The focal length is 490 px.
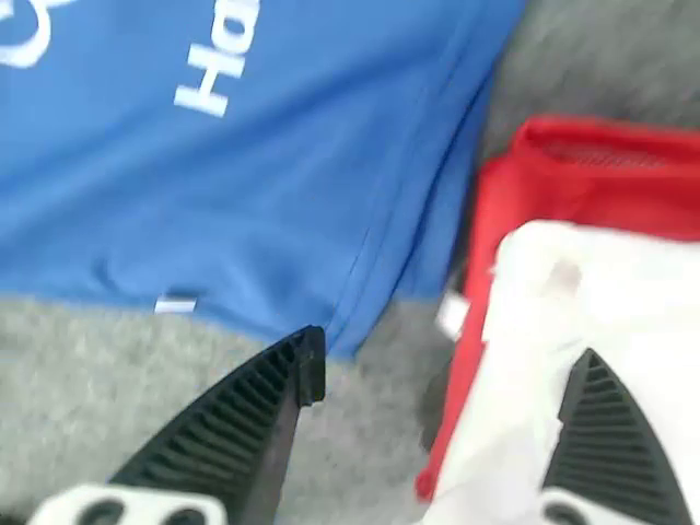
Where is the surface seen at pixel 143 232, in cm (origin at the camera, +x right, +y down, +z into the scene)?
(-8.0, -1.1, 18.3)

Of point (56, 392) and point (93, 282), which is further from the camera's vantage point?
point (56, 392)

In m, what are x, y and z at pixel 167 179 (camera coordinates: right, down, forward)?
(-0.067, -0.029, 0.171)

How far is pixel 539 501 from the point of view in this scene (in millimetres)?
74

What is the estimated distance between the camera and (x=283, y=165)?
0.17 meters

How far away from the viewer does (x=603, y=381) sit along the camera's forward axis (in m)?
0.11

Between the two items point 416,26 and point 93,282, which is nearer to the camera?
point 416,26

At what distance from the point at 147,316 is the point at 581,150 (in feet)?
0.59

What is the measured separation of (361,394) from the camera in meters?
0.23

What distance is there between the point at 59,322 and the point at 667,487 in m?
0.22

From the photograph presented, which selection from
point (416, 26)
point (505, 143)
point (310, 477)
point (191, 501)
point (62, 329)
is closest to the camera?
point (191, 501)

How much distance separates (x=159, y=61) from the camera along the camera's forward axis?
0.507 ft

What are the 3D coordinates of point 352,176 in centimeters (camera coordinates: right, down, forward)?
(-0.3, -3.1, 17.4)

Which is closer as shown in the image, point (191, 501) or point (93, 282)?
point (191, 501)

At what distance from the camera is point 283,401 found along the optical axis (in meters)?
0.10

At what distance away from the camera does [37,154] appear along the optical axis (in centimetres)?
16.5

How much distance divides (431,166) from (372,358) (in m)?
0.09

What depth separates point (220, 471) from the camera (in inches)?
3.25

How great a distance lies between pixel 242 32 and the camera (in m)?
0.15

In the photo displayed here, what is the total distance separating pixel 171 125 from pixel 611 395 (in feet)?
0.48

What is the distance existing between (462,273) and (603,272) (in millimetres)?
65

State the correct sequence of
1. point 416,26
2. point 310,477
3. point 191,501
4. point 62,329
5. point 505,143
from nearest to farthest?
1. point 191,501
2. point 416,26
3. point 505,143
4. point 62,329
5. point 310,477

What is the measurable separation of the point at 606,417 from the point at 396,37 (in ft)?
0.39
